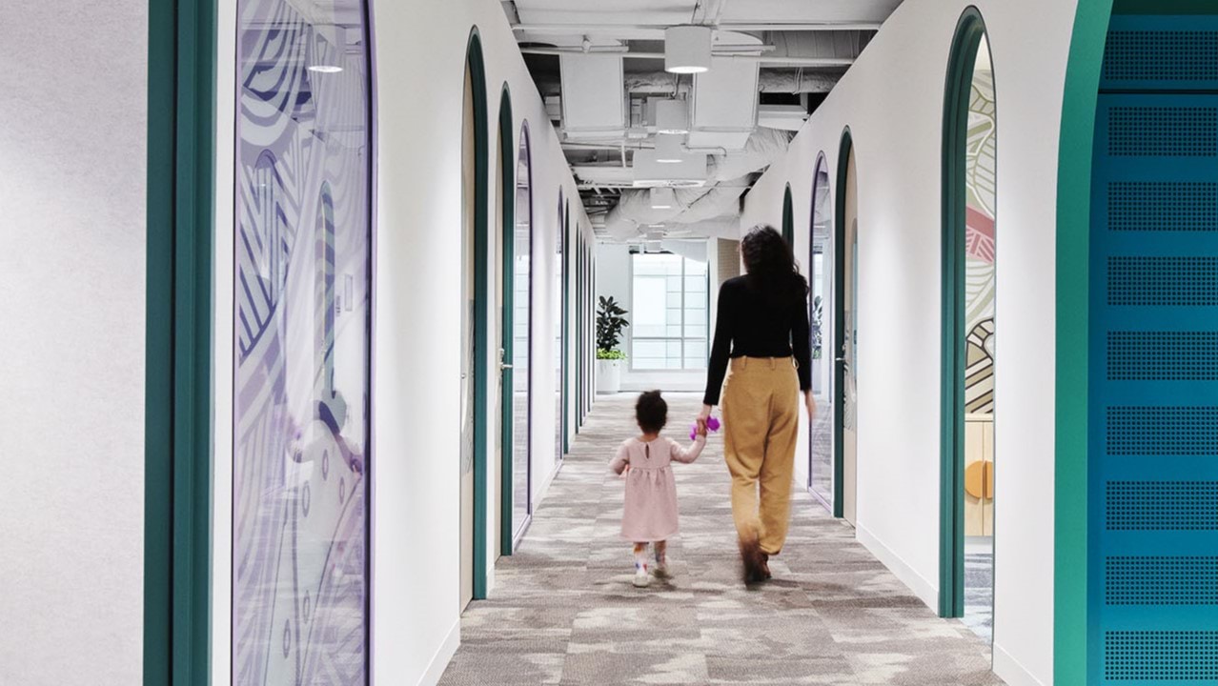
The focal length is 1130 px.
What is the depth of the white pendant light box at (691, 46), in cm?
602.3
